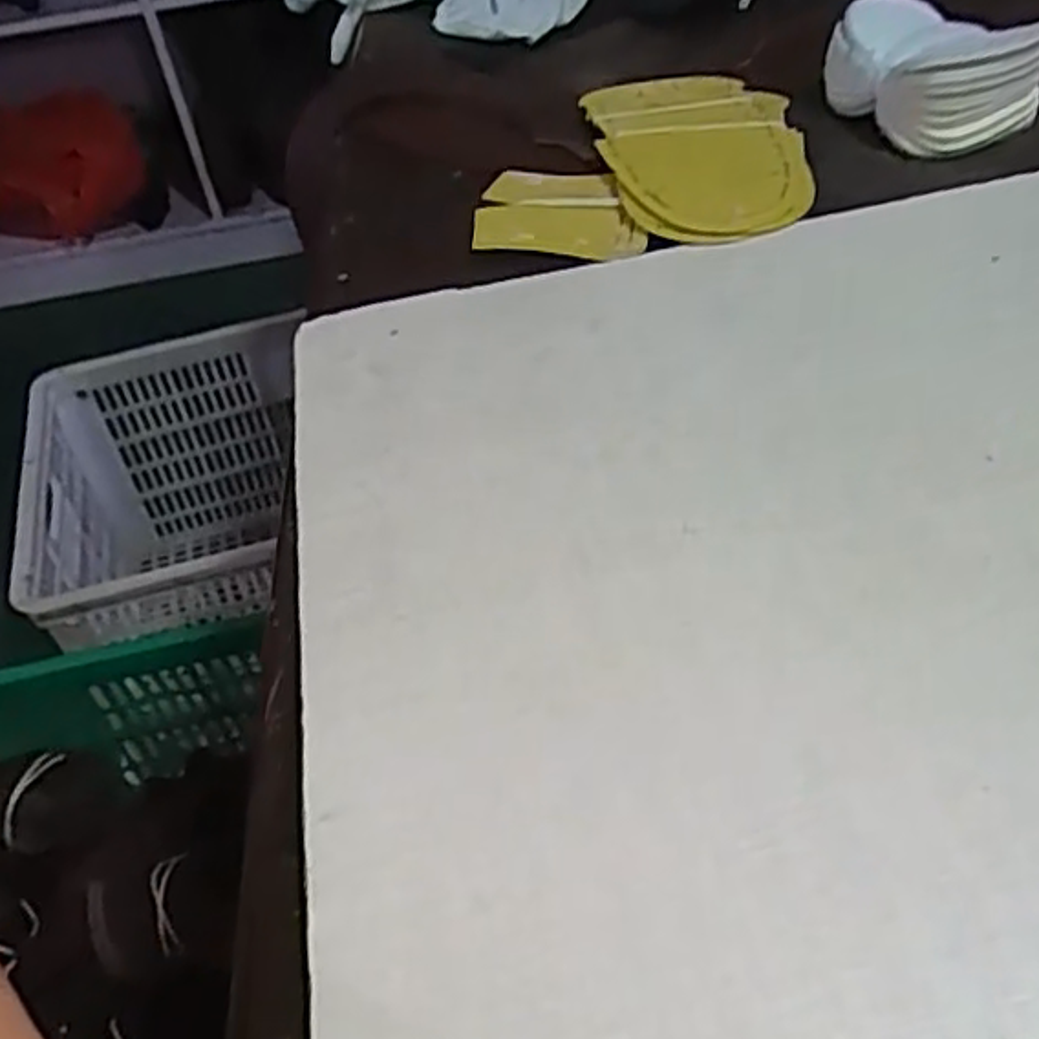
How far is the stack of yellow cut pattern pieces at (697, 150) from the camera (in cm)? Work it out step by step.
Opposite edges: (599, 156), (807, 158)
Physical size: about 10.7 cm
Size in pixels = sqrt((807 - 599)^2 + (158 - 156)^2) = 208 px
Focal length: about 1060 px
Distance = focal length * physical size / size in pixels = 1060 * 10.7 / 208 = 54.5 cm
